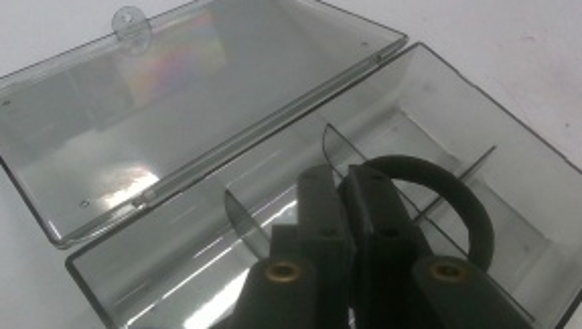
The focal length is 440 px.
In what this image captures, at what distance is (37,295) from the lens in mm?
169

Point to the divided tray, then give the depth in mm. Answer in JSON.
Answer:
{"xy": [576, 244], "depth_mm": 208}

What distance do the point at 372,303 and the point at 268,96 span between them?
6.89 inches

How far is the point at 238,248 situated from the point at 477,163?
11.8cm

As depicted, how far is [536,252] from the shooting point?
0.697 ft

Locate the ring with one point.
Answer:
(461, 206)

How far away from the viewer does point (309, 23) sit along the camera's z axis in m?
0.277

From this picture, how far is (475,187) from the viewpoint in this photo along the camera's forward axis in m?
0.227

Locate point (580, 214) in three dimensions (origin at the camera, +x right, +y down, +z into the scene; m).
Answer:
(0.131, 0.022, 0.195)

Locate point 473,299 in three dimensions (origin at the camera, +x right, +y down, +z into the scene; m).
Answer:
(0.027, 0.020, 0.064)

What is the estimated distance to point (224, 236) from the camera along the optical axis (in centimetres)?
19.2

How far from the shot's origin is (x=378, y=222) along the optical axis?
3.26 inches

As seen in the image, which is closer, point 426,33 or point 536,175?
point 536,175

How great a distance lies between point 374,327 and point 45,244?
0.503 feet

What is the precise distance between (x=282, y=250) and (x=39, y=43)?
0.715 feet

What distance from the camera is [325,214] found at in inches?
3.41

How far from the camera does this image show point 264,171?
0.205 m

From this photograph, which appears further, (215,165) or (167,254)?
(167,254)

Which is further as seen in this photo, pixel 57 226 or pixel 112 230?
pixel 57 226
